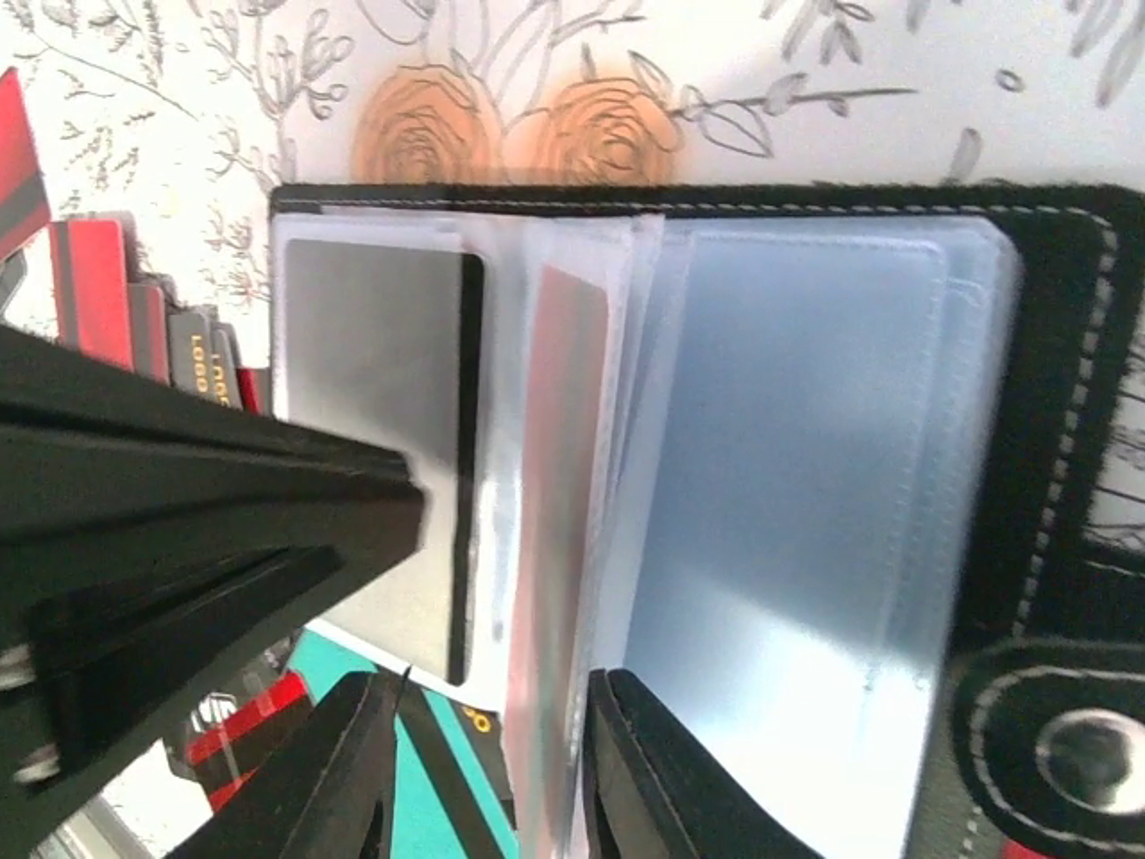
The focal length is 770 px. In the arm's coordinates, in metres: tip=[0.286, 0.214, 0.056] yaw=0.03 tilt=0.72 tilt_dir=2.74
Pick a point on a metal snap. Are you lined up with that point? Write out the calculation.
Metal snap: pixel (1102, 756)
Spot straight below the gripper: (650, 611)
Offset right in the picture: about 0.058 m
Offset up in the picture: about -0.006 m
Picture right, in the arm's axes = (cos(yaw), sin(yaw)) = (cos(0.03), sin(0.03)) = (1.000, 0.030)
Picture up, in the arm's axes = (-sin(yaw), cos(yaw)) = (-0.030, 1.000)
Move = offset right * picture right + offset up * picture up = 0.058 * (1.000, 0.030) + (-0.006) * (-0.030, 1.000) = (0.058, -0.004) m
New position = tip + move = (0.286, 0.214) + (0.058, -0.004) = (0.344, 0.210) m
Distance to move = sqrt(0.058^2 + (-0.004)^2) = 0.058 m
Lined up (within 0.02 m)? 0.058 >= 0.02, so no
